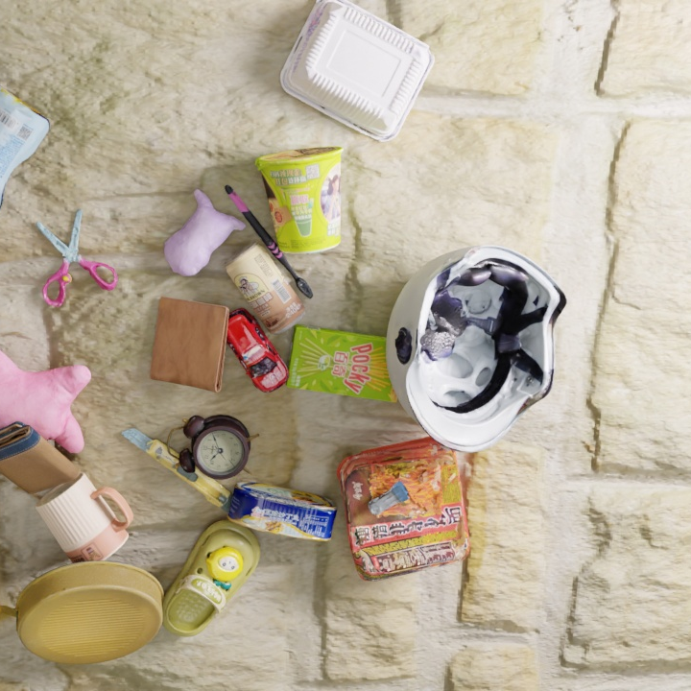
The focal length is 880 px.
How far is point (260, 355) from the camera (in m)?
1.15
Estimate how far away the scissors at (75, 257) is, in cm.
116.0
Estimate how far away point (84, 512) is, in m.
1.14
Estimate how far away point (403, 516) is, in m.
1.18
